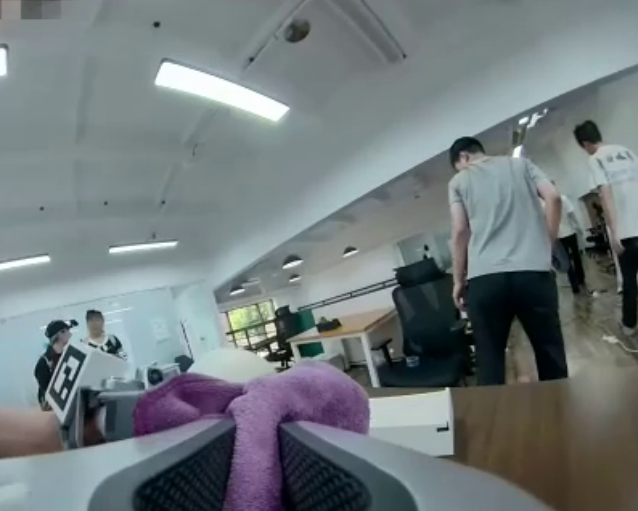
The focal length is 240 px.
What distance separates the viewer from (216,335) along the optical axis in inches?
207.92

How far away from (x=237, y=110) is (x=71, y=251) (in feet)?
14.376

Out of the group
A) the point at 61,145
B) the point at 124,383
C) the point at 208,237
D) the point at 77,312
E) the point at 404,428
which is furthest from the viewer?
the point at 208,237

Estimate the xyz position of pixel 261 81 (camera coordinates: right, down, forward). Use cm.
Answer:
(-57.4, -209.1, 261.6)

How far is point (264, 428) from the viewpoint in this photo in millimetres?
85

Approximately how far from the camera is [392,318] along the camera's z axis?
274.4 cm

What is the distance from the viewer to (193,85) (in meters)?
1.523

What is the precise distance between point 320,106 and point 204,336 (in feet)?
17.023

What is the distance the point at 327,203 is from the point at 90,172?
3.476 metres

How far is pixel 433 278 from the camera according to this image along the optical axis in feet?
6.159

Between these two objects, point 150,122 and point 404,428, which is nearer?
point 404,428

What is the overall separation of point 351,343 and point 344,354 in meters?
0.197

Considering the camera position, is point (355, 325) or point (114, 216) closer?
point (355, 325)

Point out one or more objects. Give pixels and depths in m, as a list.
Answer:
- cloth (253, 437): 0.081 m
- white box (415, 418): 0.423 m
- black-and-white square marker (68, 378): 0.112 m

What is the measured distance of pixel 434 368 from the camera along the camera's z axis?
1473 millimetres

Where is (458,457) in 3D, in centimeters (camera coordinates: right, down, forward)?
(28.8, 35.4, 35.0)

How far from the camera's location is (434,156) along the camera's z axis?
2.646 meters

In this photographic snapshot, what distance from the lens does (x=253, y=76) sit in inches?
98.52
